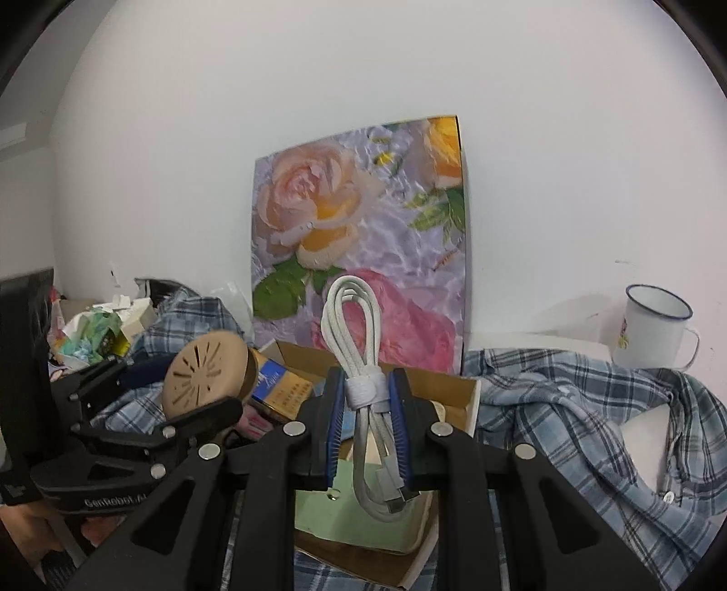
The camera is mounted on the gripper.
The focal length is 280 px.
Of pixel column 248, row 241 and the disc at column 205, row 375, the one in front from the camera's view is the disc at column 205, row 375.
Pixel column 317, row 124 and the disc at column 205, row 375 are 14.4 inches apart.
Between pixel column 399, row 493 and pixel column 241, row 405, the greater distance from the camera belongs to pixel column 241, row 405.
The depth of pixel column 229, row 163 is 16.2 inches.
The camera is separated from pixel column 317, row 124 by 13.6 inches.
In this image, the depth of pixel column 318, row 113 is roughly 13.4 inches.
